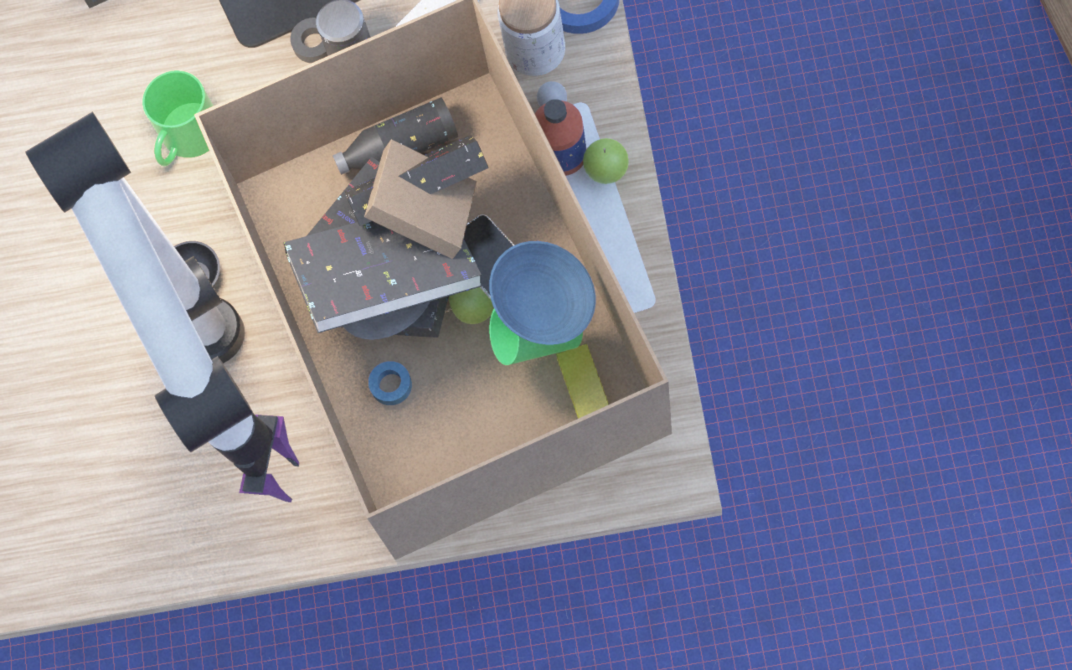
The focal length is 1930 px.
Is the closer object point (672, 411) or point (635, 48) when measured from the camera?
point (672, 411)

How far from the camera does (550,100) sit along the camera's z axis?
2578mm

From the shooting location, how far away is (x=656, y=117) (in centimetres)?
362.3

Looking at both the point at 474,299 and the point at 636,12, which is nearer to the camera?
the point at 474,299

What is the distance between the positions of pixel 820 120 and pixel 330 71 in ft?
4.274

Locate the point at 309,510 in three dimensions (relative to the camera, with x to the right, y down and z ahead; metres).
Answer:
(-0.300, 0.232, 2.560)

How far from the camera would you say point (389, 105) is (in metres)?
2.716

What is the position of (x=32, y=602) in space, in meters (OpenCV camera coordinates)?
(-0.665, 0.353, 2.550)

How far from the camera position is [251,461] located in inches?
82.79

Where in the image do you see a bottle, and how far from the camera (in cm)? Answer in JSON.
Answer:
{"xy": [403, 130], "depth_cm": 266.6}

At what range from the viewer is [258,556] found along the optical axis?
2545 mm

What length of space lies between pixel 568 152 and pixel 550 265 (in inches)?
7.78

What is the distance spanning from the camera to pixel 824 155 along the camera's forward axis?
3568mm

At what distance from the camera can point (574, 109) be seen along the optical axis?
261.1 centimetres

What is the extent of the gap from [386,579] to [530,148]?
1.013 meters

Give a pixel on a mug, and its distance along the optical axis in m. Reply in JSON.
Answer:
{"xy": [176, 114], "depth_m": 2.773}

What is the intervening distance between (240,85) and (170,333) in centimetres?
90.6

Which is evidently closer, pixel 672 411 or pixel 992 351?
pixel 672 411

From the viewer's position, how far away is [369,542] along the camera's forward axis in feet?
8.329
